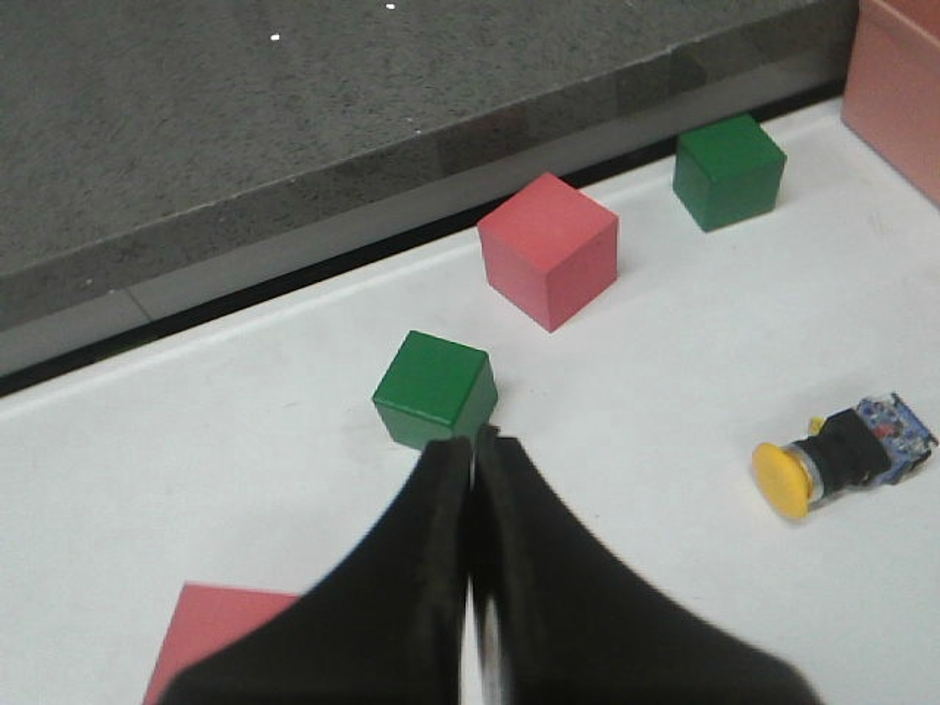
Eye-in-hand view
How about the green cube at pixel (435,392), does it exceed 20 cm across?
No
Estimate, in the real 3D scene, the distance from the green cube at pixel (435,392) to the pink bin at pixel (892,88). (in centimeters)
33.8 cm
How far into the scene is the green cube at pixel (435,392), counting from the camera, in centimeters?
37.5 cm
